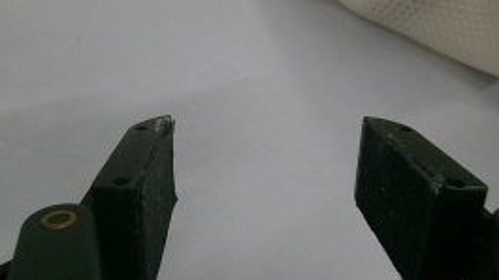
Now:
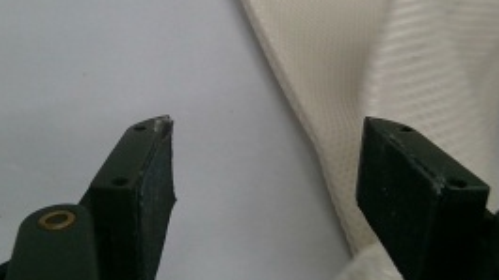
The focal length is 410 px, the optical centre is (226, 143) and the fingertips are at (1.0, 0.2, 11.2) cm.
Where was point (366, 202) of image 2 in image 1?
[367, 201]
